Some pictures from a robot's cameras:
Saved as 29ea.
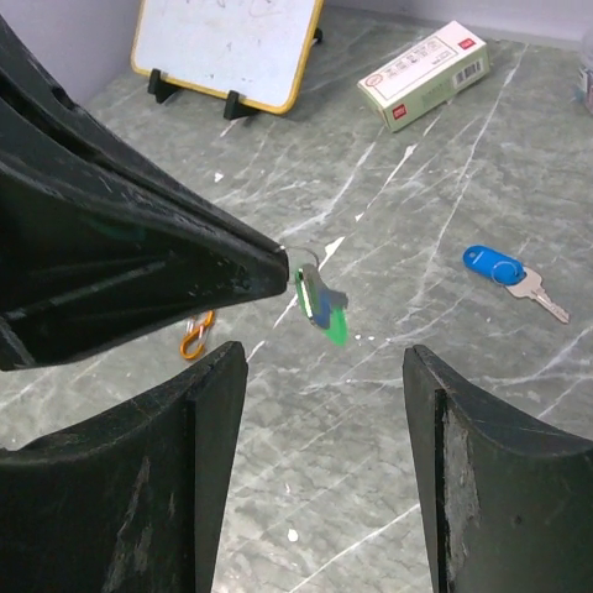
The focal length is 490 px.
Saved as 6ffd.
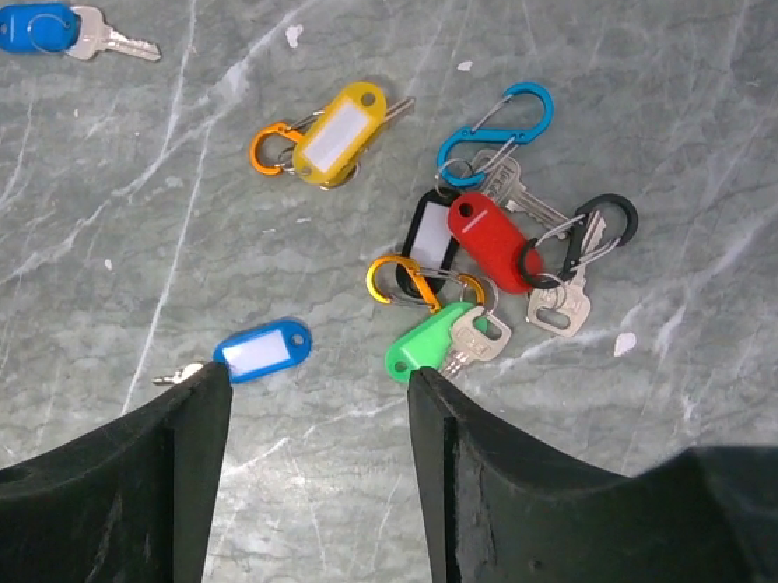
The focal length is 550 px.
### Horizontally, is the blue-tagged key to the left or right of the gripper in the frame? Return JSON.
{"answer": "left"}

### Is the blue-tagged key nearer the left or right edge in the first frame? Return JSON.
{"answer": "right"}

